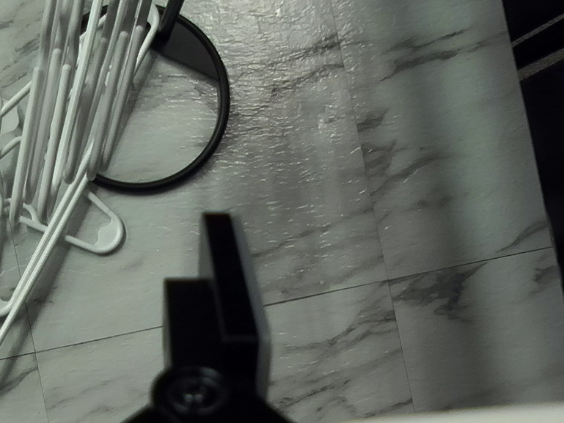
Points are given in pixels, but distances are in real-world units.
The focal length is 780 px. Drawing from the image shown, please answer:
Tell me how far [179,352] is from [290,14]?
2.022 feet

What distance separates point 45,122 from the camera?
62.6 centimetres

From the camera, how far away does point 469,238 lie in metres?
0.725

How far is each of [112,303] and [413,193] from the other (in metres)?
0.279

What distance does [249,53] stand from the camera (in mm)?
686

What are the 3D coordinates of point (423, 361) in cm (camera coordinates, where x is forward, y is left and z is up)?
(70.1, -11.8, -13.0)

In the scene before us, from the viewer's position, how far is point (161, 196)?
64.9 cm

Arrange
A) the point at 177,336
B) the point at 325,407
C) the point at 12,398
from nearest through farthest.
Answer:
the point at 177,336 → the point at 12,398 → the point at 325,407

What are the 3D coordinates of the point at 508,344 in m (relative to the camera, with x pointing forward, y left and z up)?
(0.725, -0.193, -0.117)

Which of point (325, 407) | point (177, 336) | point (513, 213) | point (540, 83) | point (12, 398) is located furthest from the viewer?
point (540, 83)

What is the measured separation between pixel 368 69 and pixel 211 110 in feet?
0.477

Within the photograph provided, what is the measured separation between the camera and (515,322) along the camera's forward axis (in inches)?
28.70

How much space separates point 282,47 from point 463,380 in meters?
0.327

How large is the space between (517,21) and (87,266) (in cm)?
57.3

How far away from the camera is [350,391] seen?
2.227ft

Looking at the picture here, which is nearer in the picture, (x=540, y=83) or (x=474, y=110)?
(x=474, y=110)

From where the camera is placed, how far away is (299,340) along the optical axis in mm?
671

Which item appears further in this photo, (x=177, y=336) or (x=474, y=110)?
(x=474, y=110)

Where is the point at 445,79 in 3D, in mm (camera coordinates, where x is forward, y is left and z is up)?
(736, -140, 116)

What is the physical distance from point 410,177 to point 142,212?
23.7 cm

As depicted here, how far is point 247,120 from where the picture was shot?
67.9 centimetres

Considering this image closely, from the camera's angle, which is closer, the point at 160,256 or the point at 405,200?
the point at 160,256

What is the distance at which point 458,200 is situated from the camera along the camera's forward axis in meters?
0.726
